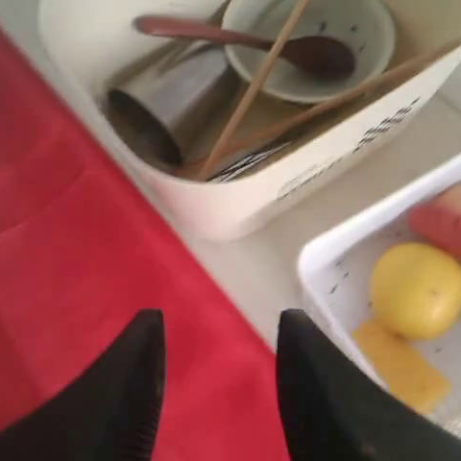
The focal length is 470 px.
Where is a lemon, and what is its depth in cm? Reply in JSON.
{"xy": [418, 283], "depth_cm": 29.1}
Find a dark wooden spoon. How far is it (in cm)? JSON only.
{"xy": [322, 57], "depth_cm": 38.2}
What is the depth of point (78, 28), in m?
0.303
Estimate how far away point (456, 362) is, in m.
0.323
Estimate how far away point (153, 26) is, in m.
0.342
